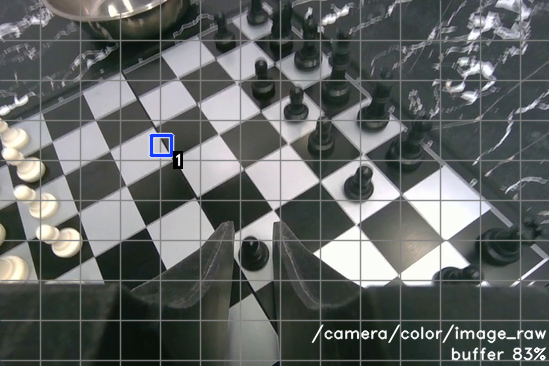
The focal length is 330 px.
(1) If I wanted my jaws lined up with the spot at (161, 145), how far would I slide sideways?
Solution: 2.3 inches to the left
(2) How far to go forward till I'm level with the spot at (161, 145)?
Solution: 3.0 inches
